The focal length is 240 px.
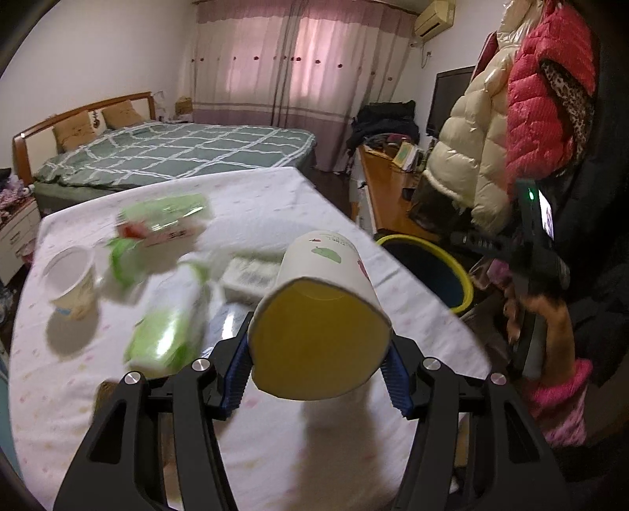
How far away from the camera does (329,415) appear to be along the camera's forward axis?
7.08 inches

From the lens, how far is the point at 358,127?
236.5 centimetres

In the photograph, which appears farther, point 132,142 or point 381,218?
point 132,142

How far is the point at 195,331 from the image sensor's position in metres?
0.183

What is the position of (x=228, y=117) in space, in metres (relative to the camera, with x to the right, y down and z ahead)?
(-1.128, -1.921, 2.734)

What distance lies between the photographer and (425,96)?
6.756 ft

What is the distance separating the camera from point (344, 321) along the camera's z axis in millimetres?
95

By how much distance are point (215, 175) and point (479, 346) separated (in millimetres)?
578

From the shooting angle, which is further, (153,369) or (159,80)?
(159,80)

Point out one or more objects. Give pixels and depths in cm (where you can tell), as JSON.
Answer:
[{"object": "small white tub", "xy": [73, 283]}, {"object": "blurred green-and-white bottle", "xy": [169, 322], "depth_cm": 16.3}, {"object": "table", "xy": [275, 452], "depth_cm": 14.6}, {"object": "white paper cup", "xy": [320, 315], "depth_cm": 9.6}]

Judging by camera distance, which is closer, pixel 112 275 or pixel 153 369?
pixel 153 369

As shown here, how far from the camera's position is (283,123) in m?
2.766

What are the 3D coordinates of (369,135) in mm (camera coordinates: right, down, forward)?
(595, -1262, 2200)

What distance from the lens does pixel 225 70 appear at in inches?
92.92

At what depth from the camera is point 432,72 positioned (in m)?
1.854

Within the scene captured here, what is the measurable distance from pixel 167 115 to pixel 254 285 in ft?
12.102

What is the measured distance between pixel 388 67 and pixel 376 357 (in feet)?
11.113

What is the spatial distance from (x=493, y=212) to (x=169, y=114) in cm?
380.7
